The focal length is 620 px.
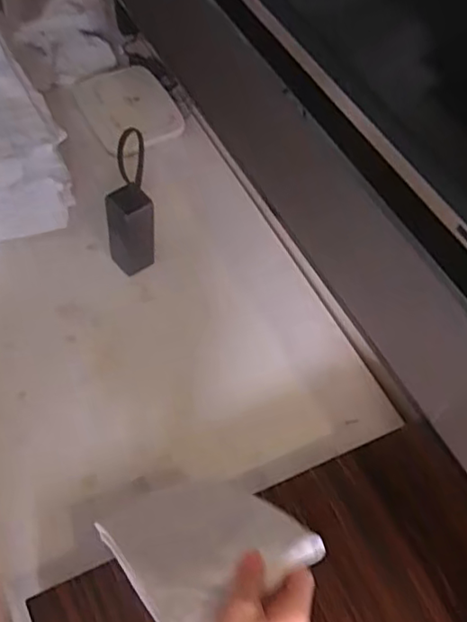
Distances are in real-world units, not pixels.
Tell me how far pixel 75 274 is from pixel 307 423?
16.17 inches

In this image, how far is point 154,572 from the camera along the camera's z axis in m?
0.489

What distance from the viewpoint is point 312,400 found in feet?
2.830

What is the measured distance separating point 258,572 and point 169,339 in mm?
456

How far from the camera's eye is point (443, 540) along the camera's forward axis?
2.171 ft

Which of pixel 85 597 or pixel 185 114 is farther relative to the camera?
pixel 185 114

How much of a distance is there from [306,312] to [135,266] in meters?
0.267

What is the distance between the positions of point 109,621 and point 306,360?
46.7 centimetres

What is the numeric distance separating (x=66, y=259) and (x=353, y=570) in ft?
1.991

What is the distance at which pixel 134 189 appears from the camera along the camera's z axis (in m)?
0.887

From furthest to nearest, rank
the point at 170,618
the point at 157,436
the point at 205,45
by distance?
1. the point at 205,45
2. the point at 157,436
3. the point at 170,618

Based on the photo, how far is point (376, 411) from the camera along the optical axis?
2.811 ft

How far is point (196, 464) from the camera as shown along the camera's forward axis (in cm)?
76.3

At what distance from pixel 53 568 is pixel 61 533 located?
0.147 ft

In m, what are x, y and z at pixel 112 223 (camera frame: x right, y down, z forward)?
(-0.172, -0.121, 0.879)

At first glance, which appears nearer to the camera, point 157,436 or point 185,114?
point 157,436

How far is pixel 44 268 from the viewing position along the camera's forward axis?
0.932m

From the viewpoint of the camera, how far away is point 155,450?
0.777 meters

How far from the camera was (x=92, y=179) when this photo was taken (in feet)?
3.584

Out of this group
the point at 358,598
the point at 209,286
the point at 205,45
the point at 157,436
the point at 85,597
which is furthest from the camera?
the point at 205,45

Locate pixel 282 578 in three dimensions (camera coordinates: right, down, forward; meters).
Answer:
(0.040, 0.212, 0.472)

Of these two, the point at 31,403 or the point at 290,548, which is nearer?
the point at 290,548

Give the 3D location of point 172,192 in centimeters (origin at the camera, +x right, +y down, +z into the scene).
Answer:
(-10.9, -20.4, 110.8)
